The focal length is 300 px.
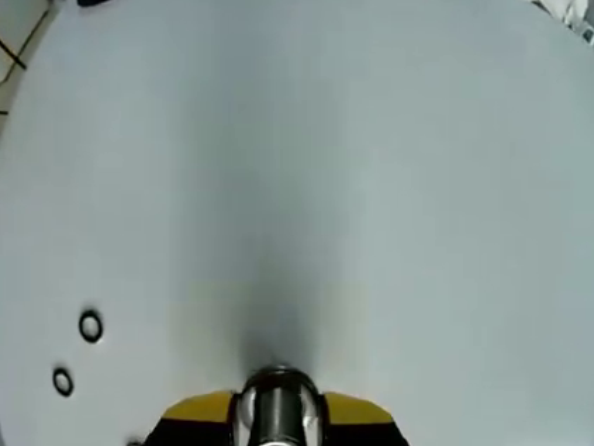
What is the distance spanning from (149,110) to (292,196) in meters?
0.10

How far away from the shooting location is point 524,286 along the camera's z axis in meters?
0.15

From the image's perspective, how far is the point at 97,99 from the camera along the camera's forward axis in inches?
6.39

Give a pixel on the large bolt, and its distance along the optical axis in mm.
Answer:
(280, 435), 70 mm

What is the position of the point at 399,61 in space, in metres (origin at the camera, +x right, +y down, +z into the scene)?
(0.072, -0.114, 0.178)

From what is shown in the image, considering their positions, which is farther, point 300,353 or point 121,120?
point 121,120

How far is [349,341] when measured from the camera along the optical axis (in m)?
0.14

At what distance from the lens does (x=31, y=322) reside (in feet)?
0.41

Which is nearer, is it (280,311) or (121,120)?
(280,311)

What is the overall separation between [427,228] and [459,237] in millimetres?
22

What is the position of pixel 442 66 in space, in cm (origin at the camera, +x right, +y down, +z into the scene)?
(10.9, -11.8, 18.2)

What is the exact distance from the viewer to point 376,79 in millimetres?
172

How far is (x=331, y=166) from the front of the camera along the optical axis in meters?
0.15

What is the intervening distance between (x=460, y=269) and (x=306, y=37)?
17.5cm

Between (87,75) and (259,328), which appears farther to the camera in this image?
(87,75)

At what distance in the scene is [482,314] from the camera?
142mm

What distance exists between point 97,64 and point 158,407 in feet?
0.80

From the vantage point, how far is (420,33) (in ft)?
0.62
